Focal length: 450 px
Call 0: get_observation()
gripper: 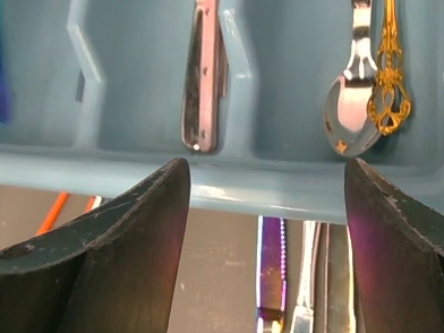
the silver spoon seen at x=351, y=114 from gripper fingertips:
12 centimeters
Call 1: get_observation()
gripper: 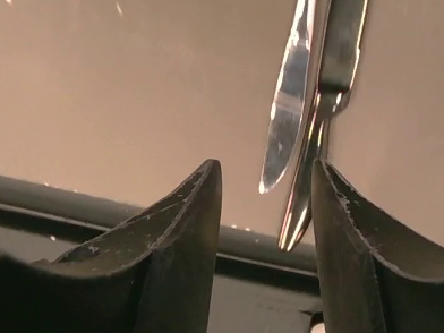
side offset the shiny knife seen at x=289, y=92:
1 centimeter to the right
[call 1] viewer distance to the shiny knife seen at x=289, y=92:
24 centimeters
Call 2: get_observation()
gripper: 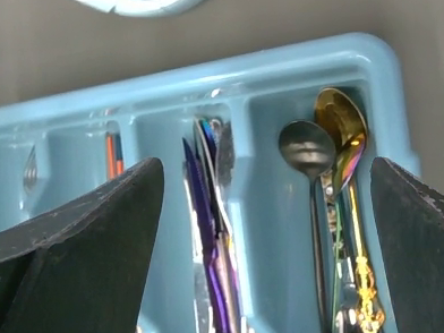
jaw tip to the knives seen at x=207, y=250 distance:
30 centimeters
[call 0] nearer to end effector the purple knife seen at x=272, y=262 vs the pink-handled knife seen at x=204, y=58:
the purple knife
